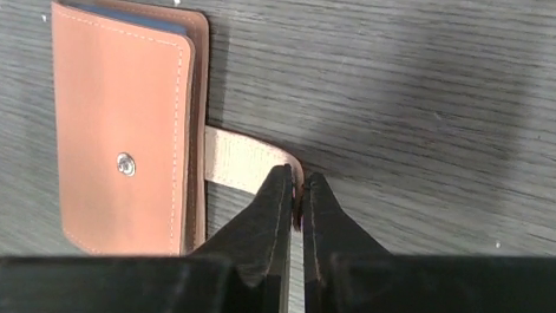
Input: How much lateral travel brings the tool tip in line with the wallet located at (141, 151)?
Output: Left by 0.058 m
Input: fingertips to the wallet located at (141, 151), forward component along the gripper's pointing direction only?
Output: 0.019 m
